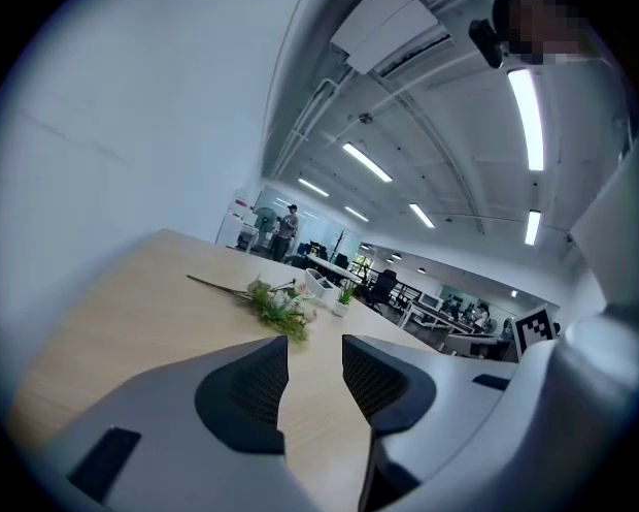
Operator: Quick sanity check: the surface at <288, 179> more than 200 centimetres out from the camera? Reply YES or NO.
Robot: YES
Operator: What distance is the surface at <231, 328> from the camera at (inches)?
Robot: 10 inches
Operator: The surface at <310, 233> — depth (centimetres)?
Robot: 496 centimetres
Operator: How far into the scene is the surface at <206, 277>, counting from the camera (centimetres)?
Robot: 37 centimetres
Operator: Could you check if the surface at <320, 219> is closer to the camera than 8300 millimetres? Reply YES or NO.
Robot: YES
